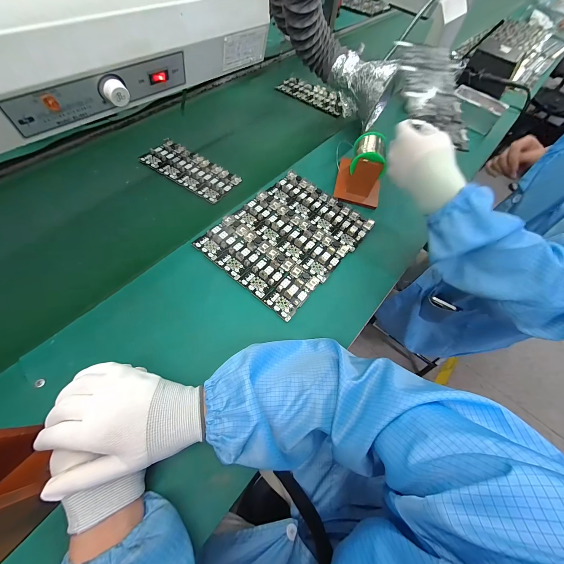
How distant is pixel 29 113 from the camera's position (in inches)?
11.48

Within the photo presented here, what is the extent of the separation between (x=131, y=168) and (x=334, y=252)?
497 millimetres

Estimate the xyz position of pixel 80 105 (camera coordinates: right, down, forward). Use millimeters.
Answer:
(-272, -238, 324)

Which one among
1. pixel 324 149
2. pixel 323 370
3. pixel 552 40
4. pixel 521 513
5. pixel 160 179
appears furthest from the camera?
pixel 552 40

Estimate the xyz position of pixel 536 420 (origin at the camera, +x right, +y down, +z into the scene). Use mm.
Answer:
(1167, 636, 1097)

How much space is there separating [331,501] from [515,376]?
1285 millimetres

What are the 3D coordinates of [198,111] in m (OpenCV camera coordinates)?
(-0.226, -0.458, 0.644)

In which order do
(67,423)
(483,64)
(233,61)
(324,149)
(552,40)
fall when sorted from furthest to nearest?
1. (552,40)
2. (483,64)
3. (324,149)
4. (233,61)
5. (67,423)

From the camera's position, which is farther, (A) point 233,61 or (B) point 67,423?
(A) point 233,61

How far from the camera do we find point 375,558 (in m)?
0.190

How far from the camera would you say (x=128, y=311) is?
0.380 m

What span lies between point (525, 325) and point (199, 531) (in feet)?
1.616

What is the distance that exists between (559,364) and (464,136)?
148.4 centimetres

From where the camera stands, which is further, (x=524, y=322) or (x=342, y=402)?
(x=524, y=322)

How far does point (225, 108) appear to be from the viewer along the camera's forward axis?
674 mm

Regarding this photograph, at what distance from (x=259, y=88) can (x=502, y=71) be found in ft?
2.396

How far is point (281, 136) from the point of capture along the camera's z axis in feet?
2.366

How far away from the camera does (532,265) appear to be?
29.8 centimetres

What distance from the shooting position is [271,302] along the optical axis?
406 millimetres

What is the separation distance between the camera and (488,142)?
700mm

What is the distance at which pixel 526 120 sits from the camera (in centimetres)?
149.8

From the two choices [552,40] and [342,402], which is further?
[552,40]

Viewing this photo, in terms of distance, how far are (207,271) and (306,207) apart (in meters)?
0.245
